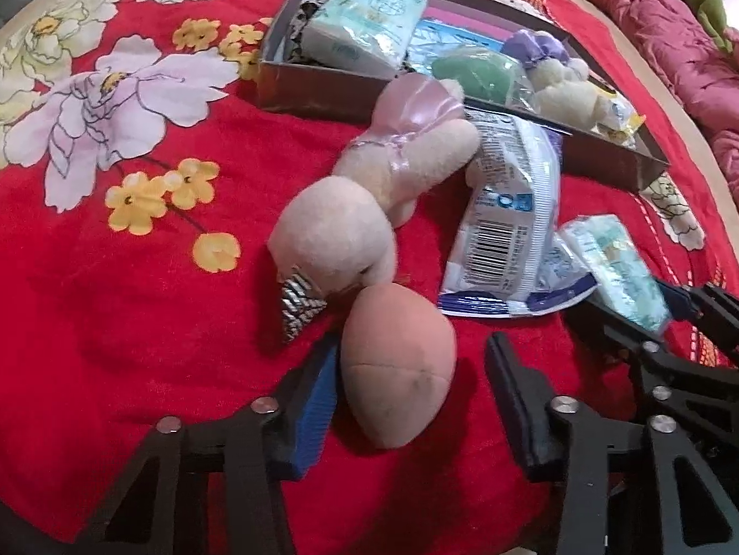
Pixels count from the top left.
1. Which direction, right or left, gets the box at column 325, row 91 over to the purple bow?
right
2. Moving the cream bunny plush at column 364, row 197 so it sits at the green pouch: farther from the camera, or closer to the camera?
farther
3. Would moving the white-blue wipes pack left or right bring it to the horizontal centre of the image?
left
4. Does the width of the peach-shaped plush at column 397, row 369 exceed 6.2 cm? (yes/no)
no
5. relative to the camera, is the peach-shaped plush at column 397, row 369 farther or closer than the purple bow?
closer
